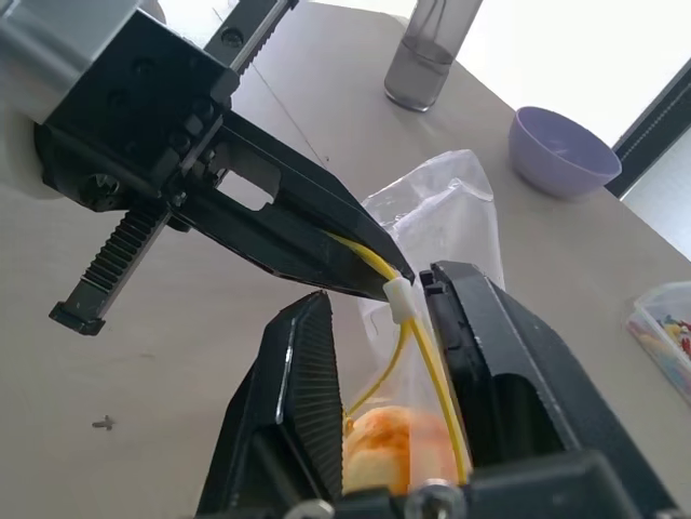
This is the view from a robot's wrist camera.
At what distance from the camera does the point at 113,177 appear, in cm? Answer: 11 cm
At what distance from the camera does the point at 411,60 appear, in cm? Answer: 50 cm
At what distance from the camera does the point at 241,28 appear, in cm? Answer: 11 cm
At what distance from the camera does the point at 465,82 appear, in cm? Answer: 67 cm
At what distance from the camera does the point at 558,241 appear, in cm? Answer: 43 cm
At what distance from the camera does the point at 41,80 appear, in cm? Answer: 8 cm
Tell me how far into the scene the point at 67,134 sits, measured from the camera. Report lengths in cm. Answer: 9 cm
